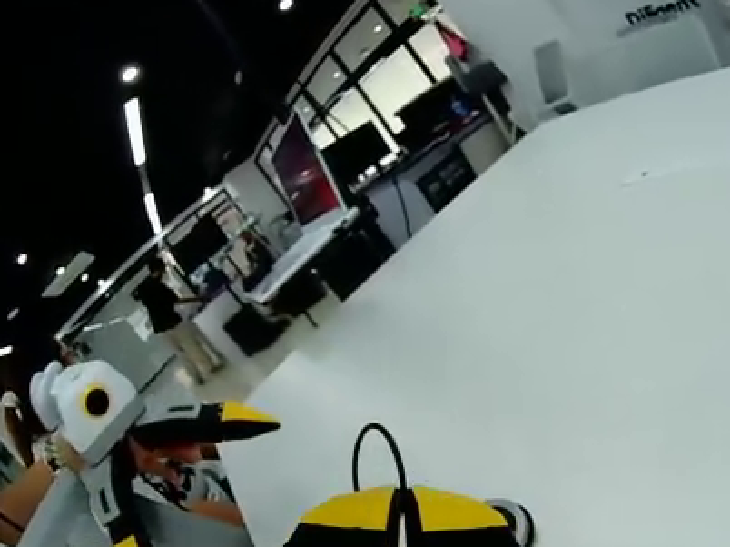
I wonder if point (264, 173) is further away from the camera than point (551, 164).
=> Yes
Give the depth of point (424, 482) relative to the camera.
=> 238 millimeters
What's the z-distance of point (291, 357) from the camera?
=> 633 millimeters
Find the depth of point (463, 159).
=> 2300 millimeters
